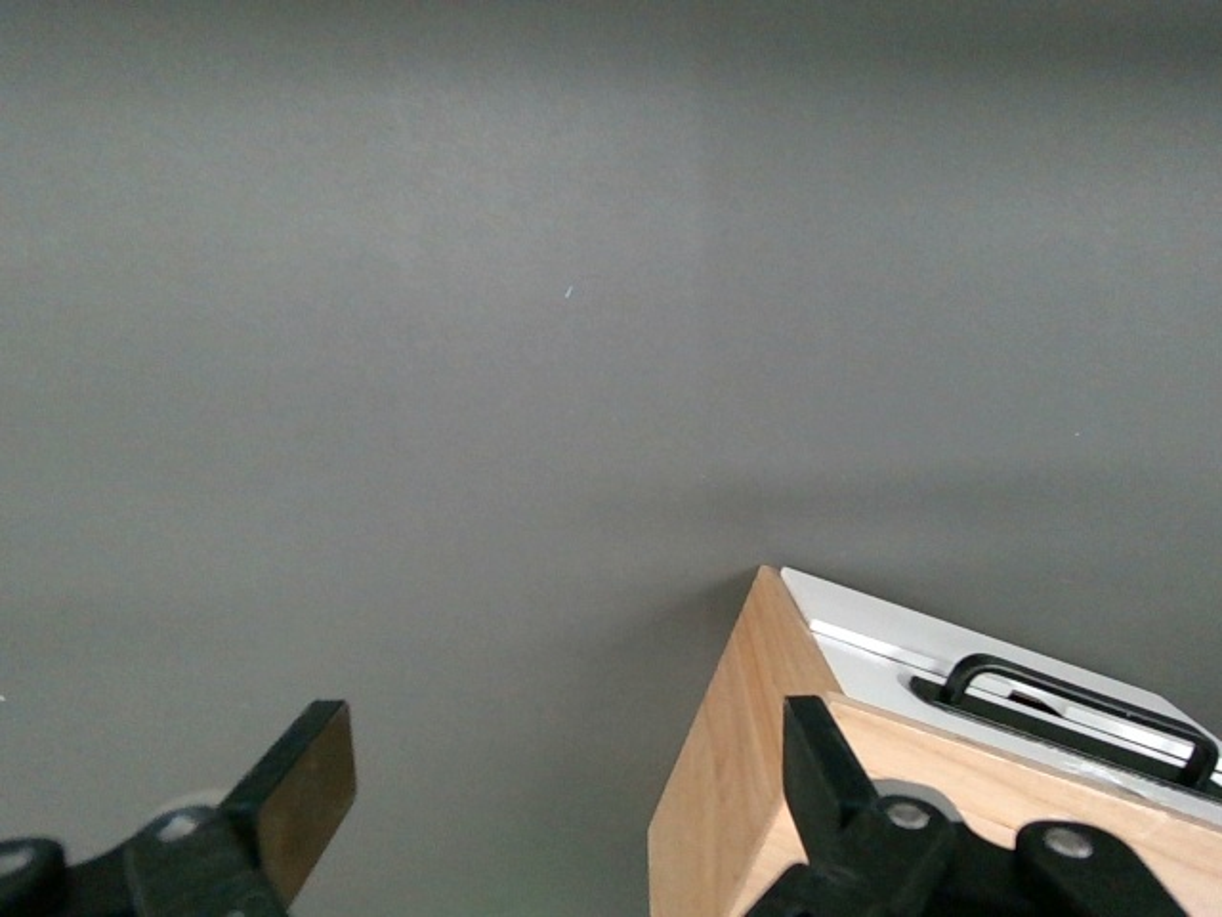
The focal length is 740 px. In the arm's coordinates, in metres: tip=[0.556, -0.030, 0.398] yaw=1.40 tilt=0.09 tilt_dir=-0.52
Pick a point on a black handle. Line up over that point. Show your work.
Black handle: at (1083, 698)
Going straight down, the gripper lands at: (619, 456)
Error right in the image ~ 0.267 m
Error up in the image ~ -0.120 m
Image right, in the arm's axes = (cos(yaw), sin(yaw)) = (cos(1.40), sin(1.40)) = (0.170, 0.985)
Image up, in the arm's axes = (-sin(yaw), cos(yaw)) = (-0.985, 0.170)
Move = error right * image right + error up * image up = 0.267 * (0.170, 0.985) + (-0.120) * (-0.985, 0.170) = (0.164, 0.243) m
New position = tip + move = (0.556, -0.030) + (0.164, 0.243) = (0.720, 0.213) m
Distance to move = sqrt(0.164**2 + 0.243**2) = 0.293 m
Already lined up (within 0.02 m)? 0.293 >= 0.02, so no
